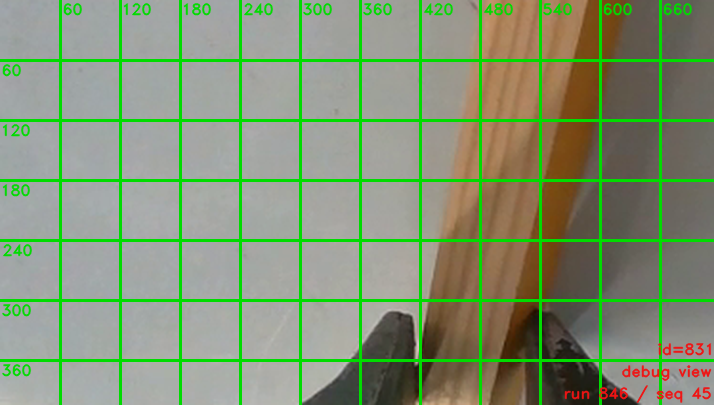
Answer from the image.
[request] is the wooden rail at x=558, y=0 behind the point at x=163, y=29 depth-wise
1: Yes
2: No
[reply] 2
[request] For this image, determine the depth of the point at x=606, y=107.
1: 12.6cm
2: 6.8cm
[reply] 1
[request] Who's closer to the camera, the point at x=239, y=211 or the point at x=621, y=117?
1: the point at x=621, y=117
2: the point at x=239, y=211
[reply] 1
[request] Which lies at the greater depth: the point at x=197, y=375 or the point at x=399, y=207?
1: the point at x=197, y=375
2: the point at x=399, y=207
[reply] 1
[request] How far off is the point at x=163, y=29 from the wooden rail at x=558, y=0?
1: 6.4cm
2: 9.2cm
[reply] 2
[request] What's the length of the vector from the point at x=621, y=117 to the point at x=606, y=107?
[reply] 0.3cm.
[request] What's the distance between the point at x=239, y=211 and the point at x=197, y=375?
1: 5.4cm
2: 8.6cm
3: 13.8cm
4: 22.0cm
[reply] 1
